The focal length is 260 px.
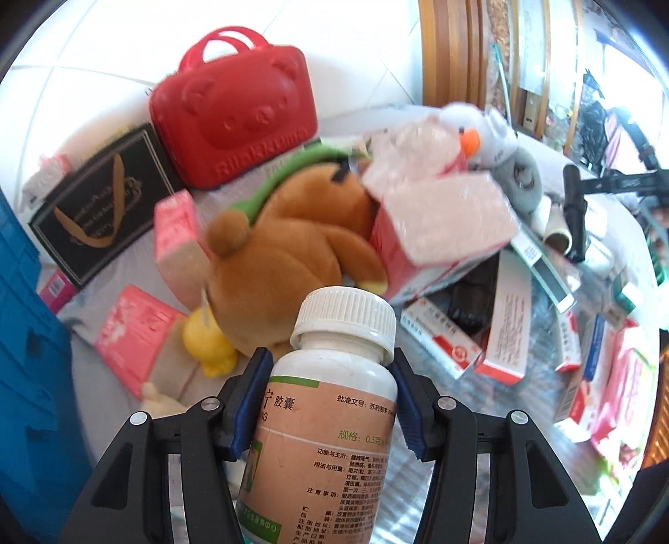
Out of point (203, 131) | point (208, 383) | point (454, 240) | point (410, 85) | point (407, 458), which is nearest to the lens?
point (454, 240)

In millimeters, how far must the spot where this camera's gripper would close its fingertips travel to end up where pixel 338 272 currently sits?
48

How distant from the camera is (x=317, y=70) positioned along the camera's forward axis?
1.689ft

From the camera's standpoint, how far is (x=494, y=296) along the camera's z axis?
197mm

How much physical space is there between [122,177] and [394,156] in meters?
0.413

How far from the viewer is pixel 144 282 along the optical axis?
0.971ft

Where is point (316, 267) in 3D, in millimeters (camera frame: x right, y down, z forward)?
(-7, -10, 139)

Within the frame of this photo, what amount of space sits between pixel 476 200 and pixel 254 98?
395mm

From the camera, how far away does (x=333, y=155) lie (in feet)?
0.712

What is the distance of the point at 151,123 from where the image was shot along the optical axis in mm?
288

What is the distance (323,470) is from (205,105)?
451 millimetres

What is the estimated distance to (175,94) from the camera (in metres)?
0.256

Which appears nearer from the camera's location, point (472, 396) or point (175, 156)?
point (472, 396)

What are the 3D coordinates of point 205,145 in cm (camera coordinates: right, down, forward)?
(-20.4, -22.9, 34.1)

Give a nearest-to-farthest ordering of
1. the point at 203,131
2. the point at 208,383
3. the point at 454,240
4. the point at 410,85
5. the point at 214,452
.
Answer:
the point at 214,452
the point at 454,240
the point at 208,383
the point at 203,131
the point at 410,85

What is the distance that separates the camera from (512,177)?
0.674 feet

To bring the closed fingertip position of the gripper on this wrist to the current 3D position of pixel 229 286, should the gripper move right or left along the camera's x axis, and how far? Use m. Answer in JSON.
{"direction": "left", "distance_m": 0.054}

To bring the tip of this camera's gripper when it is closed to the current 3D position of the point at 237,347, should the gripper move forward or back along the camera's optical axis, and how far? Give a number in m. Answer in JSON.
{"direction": "forward", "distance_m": 0.035}

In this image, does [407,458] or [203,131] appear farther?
[203,131]

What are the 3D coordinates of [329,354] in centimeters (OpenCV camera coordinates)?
(0.0, 2.4, 8.6)

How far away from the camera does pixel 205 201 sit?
40.1 cm

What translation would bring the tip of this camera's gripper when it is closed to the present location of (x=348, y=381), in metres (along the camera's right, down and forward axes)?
(0.006, -0.004, -0.051)

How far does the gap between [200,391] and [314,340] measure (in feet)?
0.530

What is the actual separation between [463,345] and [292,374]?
156 millimetres

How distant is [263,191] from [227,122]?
0.248m

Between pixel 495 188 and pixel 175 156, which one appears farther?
pixel 175 156

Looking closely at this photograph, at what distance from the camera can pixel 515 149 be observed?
18.9cm
